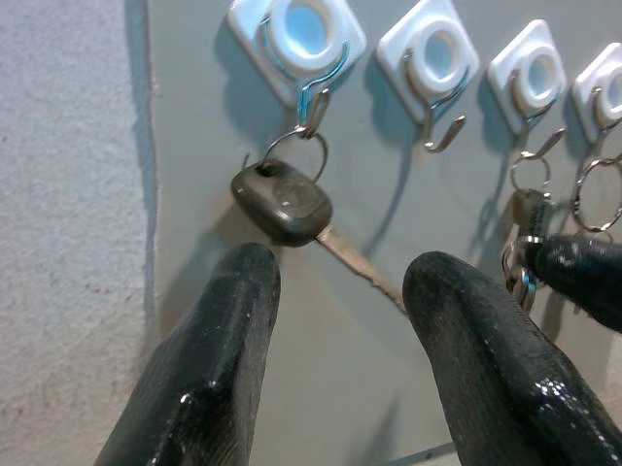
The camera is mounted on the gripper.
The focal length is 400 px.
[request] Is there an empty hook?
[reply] Yes, there is.
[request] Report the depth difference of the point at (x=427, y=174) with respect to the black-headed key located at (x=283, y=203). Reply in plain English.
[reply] The additional distance from the camera to the point at (x=427, y=174), beyond the black-headed key located at (x=283, y=203), is 2.1 inches.
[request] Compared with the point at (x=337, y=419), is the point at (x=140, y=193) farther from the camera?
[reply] no
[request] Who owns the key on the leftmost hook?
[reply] I can't tell from the photo who owns it.
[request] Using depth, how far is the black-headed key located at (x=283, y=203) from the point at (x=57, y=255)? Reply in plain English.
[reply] As the crow flies, the black-headed key located at (x=283, y=203) to the point at (x=57, y=255) is 3.0 inches.
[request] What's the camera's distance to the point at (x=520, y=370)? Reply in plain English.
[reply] Measured from the camera, the point at (x=520, y=370) is 2.3 inches away.
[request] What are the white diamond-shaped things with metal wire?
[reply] They are wall hooks.
